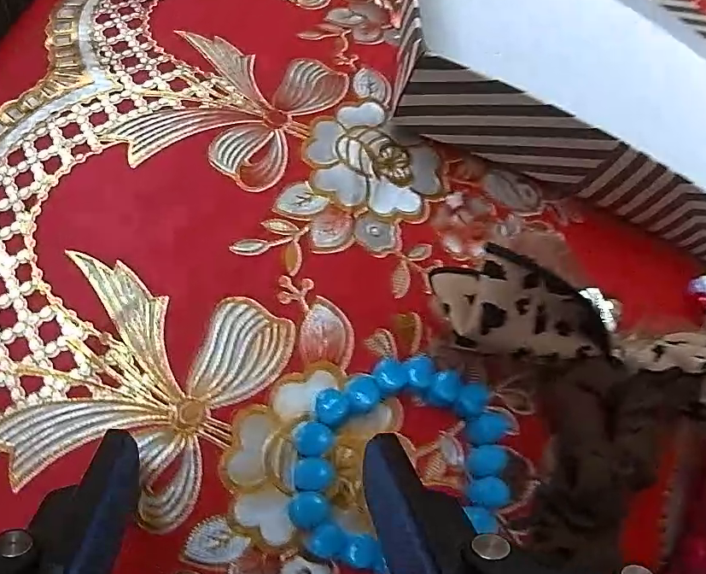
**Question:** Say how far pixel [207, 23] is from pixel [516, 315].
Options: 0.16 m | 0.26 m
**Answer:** 0.16 m

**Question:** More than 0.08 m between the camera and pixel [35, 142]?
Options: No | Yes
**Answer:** Yes

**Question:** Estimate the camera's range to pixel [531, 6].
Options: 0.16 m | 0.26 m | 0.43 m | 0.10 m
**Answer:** 0.26 m

